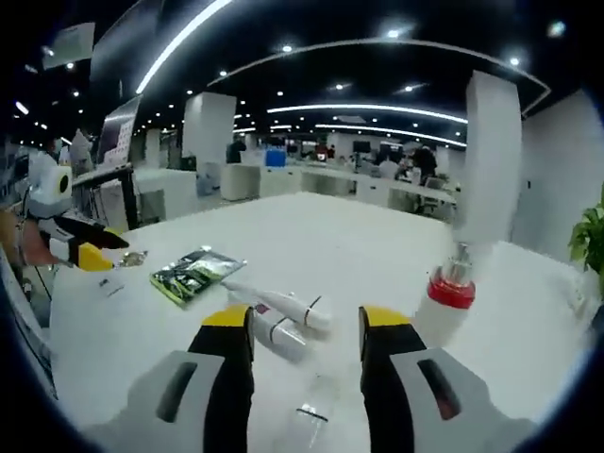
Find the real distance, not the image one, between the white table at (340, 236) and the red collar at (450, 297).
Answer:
About 17.0 inches.
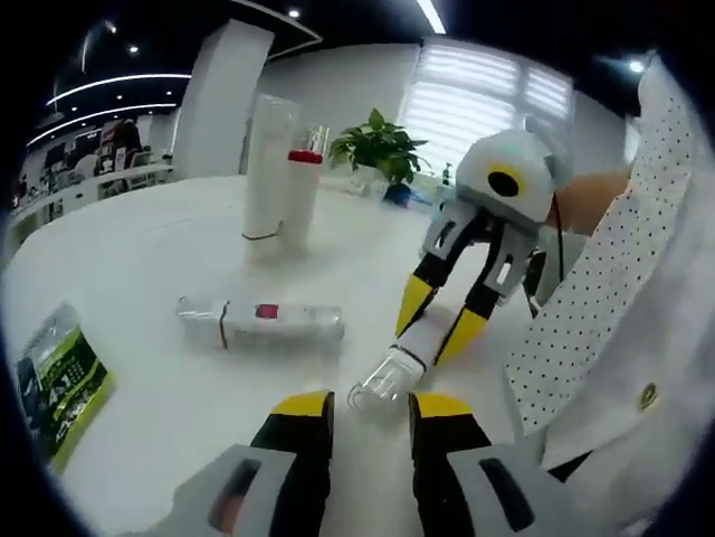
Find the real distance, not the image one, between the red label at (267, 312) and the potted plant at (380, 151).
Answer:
About 33.6 inches.
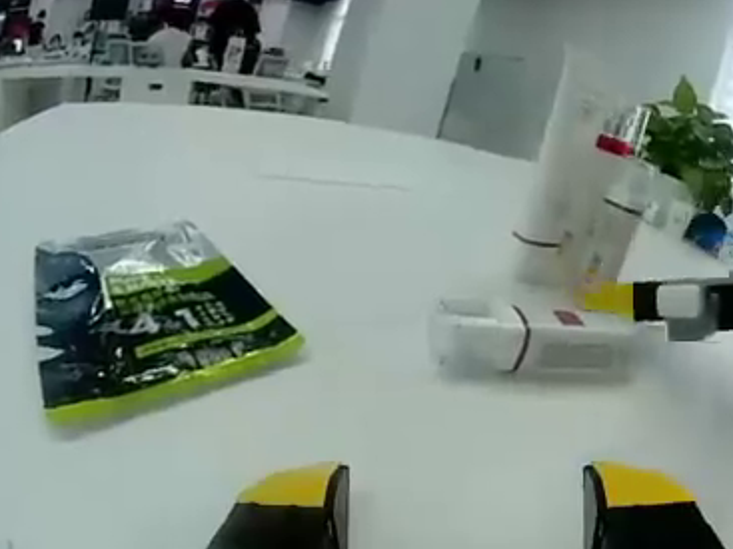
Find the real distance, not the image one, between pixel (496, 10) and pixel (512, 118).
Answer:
About 46.9 inches.
